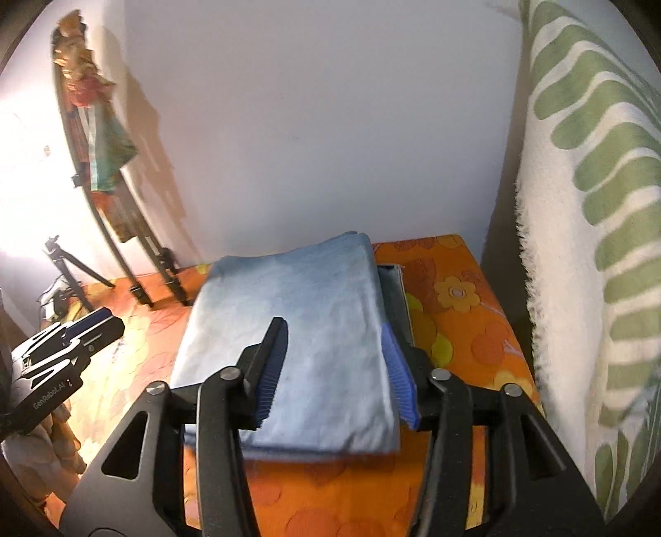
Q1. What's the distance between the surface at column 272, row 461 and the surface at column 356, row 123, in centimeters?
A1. 39

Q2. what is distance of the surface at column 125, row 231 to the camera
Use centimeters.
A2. 31

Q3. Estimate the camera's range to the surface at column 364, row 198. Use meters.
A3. 0.36

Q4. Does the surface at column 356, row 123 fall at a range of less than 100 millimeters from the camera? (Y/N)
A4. N

